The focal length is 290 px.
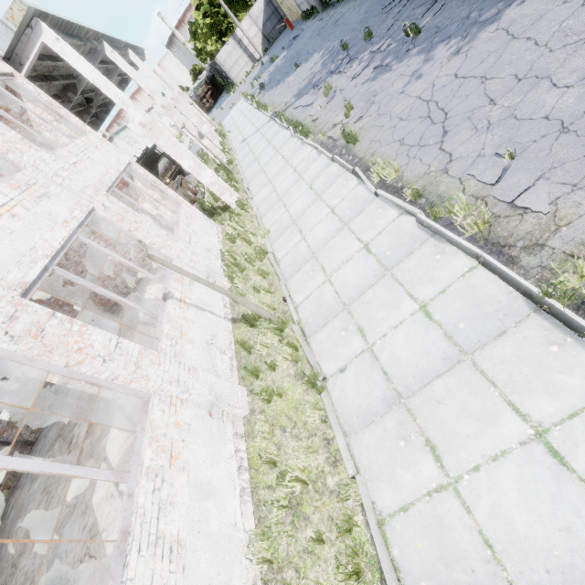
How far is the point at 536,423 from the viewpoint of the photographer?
293cm

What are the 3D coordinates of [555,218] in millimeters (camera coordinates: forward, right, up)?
(3771, 3388, 961)

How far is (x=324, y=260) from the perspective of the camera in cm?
662

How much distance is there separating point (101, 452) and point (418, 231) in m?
8.39

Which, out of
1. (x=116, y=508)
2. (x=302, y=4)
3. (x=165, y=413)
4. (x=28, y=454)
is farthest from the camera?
(x=302, y=4)

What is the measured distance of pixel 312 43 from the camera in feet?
64.0

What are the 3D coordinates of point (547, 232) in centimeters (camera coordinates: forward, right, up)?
(374, 327, 77)

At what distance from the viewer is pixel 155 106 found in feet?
52.4

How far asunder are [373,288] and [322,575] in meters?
4.05

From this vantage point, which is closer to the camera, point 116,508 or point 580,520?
point 580,520

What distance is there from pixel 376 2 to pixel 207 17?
29.1 m

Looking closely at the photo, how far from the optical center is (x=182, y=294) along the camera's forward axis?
287 inches

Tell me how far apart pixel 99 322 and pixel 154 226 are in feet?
28.8

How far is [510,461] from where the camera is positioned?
9.59 feet

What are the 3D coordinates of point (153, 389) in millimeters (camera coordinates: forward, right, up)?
(4820, -2297, -1604)

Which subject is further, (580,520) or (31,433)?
(31,433)

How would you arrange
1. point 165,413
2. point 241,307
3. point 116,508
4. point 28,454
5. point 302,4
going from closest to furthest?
point 165,413 → point 116,508 → point 241,307 → point 28,454 → point 302,4

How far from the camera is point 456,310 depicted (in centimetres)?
404

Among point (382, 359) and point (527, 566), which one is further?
point (382, 359)

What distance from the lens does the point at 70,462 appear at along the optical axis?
7820 mm

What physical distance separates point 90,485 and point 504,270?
870 cm

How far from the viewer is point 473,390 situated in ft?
11.3

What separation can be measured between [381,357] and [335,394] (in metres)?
0.94
